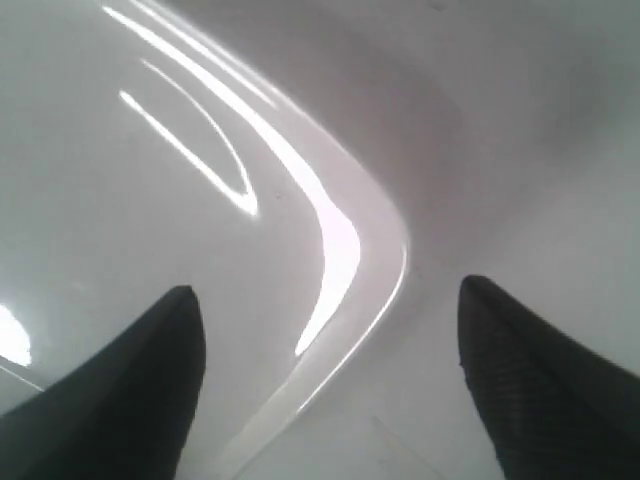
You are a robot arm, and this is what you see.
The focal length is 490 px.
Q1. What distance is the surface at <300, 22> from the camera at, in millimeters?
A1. 164 mm or so.

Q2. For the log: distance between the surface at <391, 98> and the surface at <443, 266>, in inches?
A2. Somewhere around 2.6 in.

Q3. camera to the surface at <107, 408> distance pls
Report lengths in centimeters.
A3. About 7.4 cm.

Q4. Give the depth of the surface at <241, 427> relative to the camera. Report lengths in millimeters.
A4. Depth: 240 mm.

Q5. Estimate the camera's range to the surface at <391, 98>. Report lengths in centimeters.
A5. That's 16.7 cm.

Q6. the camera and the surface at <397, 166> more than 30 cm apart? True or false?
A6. false

